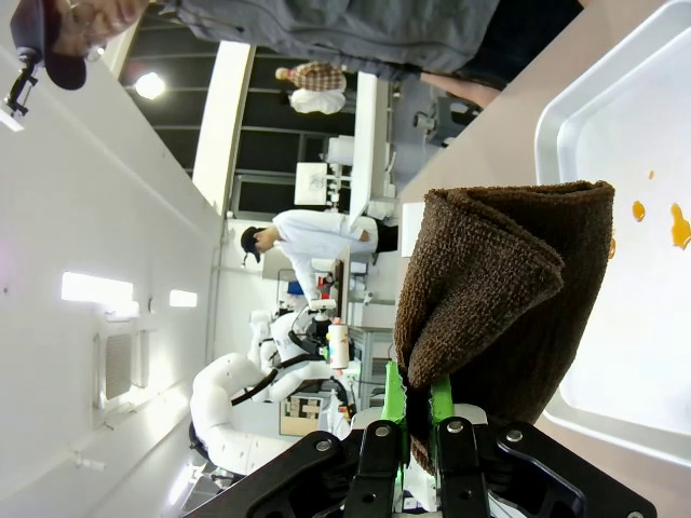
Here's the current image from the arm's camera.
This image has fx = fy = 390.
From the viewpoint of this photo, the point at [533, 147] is 462 mm away.
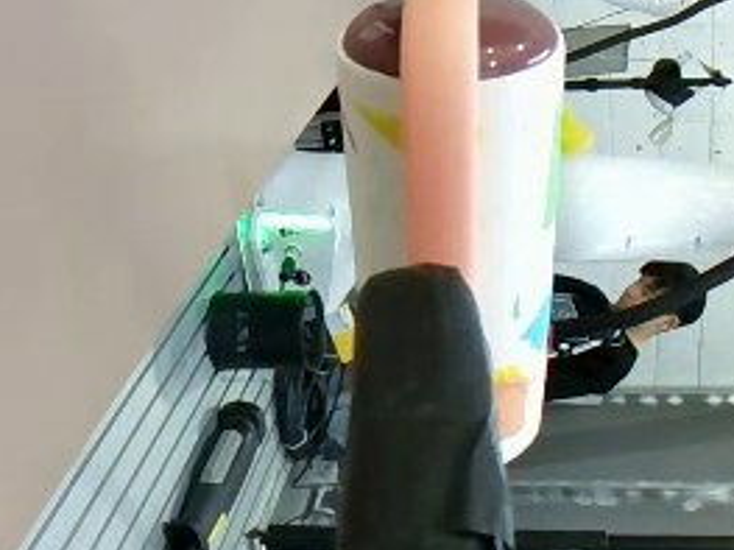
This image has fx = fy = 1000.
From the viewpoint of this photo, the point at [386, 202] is 189 mm away.
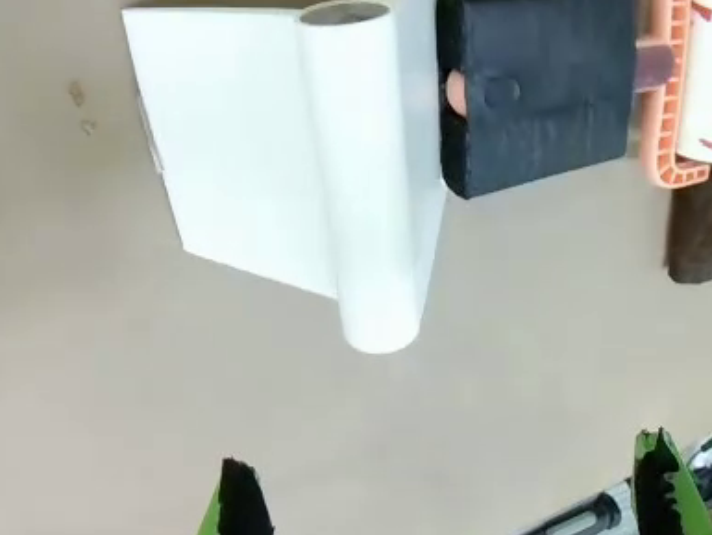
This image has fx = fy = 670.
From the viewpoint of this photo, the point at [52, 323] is 269 mm away.
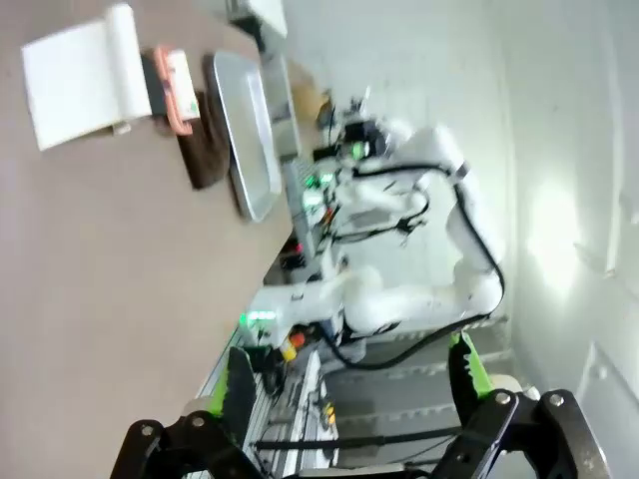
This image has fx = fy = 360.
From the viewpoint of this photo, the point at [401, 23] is 3102 mm away.
